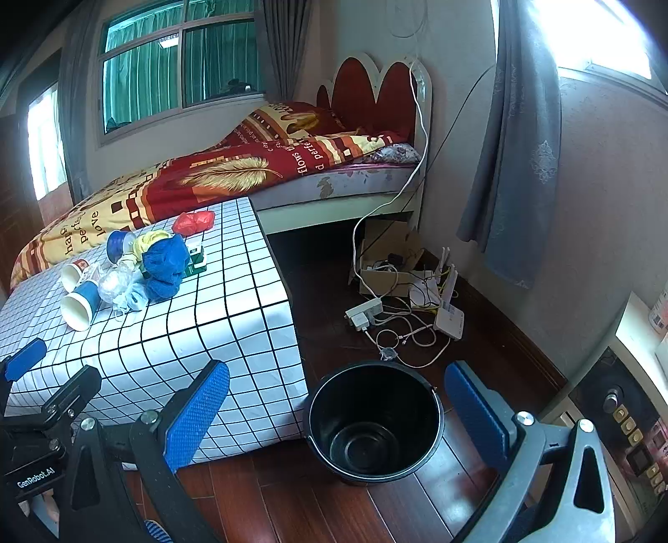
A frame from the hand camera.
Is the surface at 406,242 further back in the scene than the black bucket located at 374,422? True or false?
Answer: true
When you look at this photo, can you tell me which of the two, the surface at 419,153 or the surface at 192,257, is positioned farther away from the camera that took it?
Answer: the surface at 419,153
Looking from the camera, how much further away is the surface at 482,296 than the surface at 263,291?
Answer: approximately 54.9cm
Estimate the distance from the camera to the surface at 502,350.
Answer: approximately 76.4cm
